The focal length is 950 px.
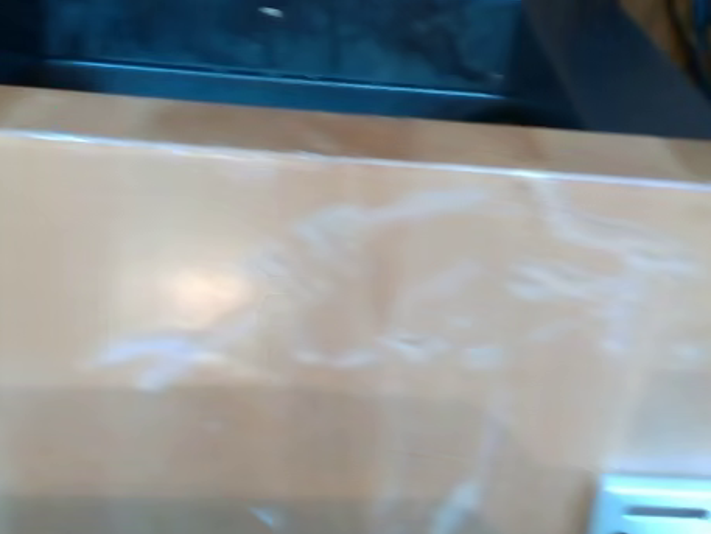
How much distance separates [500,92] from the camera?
2.648 ft

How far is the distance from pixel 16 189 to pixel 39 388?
7.6cm

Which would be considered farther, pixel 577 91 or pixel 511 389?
pixel 577 91

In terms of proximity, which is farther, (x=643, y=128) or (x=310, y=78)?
(x=310, y=78)

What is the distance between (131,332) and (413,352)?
97mm

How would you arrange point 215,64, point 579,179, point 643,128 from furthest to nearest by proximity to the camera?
point 215,64 > point 643,128 > point 579,179

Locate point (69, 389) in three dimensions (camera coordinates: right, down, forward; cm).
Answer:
(-10.0, 4.3, 34.0)

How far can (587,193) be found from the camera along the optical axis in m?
0.301

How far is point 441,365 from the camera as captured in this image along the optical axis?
33.1cm

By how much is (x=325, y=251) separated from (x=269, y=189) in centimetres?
2.8

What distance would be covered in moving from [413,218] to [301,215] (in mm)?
36

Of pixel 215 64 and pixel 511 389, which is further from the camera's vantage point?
pixel 215 64

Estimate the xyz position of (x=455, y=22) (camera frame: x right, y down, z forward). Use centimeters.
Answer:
(8.3, -20.4, 78.2)

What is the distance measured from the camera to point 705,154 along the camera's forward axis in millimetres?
323

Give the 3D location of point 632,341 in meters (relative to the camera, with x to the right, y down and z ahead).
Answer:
(0.094, 0.025, 0.323)

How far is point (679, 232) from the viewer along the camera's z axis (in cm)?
30.5

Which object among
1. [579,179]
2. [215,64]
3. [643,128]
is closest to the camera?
[579,179]

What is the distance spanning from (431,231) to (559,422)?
8.7 cm

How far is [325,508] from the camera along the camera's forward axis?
36.1cm

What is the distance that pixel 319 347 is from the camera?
1.082ft

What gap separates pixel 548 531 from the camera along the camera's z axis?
0.359 meters

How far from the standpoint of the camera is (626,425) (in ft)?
1.105

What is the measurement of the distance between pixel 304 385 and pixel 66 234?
95mm
